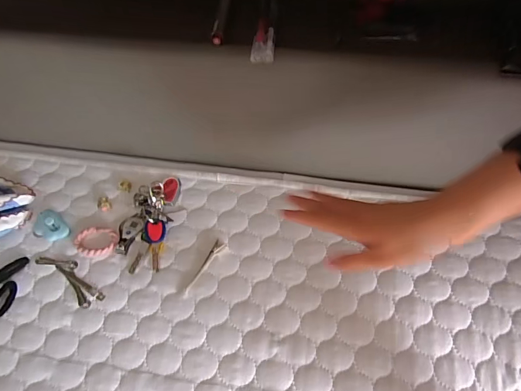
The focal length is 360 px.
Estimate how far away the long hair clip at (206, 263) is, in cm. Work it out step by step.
Opposite edges: (221, 240), (187, 292)
True size: about 8.1 cm
Size in pixels = sqrt((221 - 187)^2 + (292 - 240)^2) = 62 px
Depth = focal length * true size / size in pixels = 360 * 8.1 / 62 = 47.0 cm
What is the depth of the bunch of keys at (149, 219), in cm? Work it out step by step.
Opposite edges: (168, 177), (130, 273)
True size: about 14.2 cm
Size in pixels = sqrt((168 - 130)^2 + (273 - 177)^2) = 103 px
Depth = focal length * true size / size in pixels = 360 * 14.2 / 103 = 49.6 cm
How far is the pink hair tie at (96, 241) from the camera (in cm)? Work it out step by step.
Opposite edges: (73, 242), (118, 242)
True size: about 6.0 cm
Size in pixels = 118 - 73 = 45 px
Depth = focal length * true size / size in pixels = 360 * 6.0 / 45 = 48.0 cm
